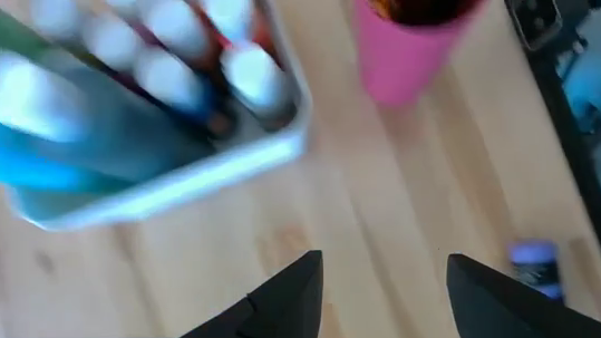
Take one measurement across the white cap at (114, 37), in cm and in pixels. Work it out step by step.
Actual size: about 2.6 cm
Edge pixels: (100, 59), (125, 22)
Apparent size = sqrt((125 - 100)^2 + (59 - 22)^2) = 45 px
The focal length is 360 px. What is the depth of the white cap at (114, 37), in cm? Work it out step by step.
Depth = focal length * actual size / apparent size = 360 * 2.6 / 45 = 20.8 cm
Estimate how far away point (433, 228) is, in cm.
30.4
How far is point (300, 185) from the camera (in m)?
0.305
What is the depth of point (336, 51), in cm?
31.4
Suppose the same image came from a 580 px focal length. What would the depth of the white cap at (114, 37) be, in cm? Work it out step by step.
Depth = focal length * actual size / apparent size = 580 * 2.6 / 45 = 33.5 cm
